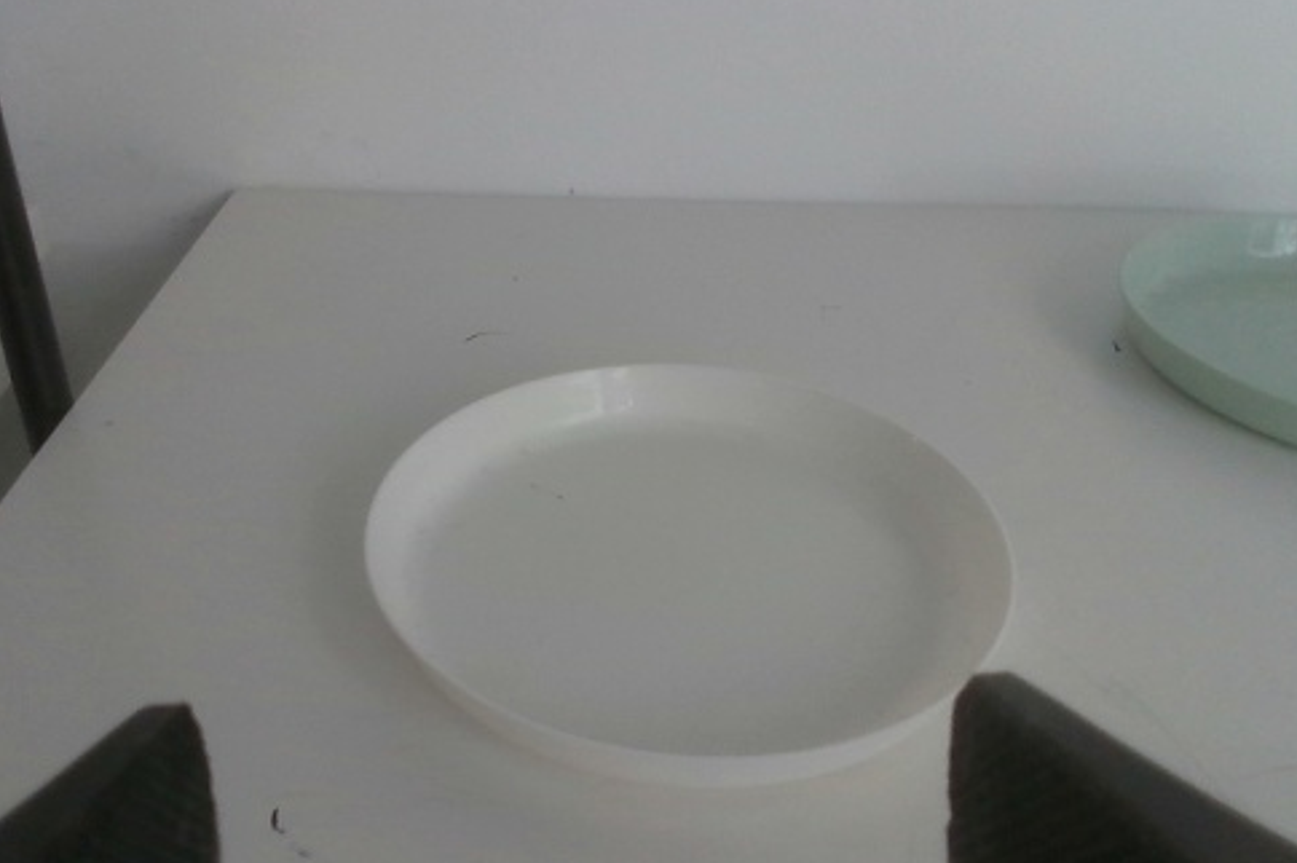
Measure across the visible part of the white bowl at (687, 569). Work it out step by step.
True size ≈ 18.8 cm
Edges: (368, 576), (1011, 576)
Size in pixels = 1011 - 368 = 643 px
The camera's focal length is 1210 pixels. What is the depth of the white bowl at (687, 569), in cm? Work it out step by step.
Depth = focal length · true size / size in pixels = 1210 · 18.8 / 643 = 35.4 cm
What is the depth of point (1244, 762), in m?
0.31
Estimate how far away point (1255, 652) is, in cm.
35.0
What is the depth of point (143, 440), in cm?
45.1
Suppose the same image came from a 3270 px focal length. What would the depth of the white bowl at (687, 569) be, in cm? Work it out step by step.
Depth = focal length · true size / size in pixels = 3270 · 18.8 / 643 = 95.6 cm
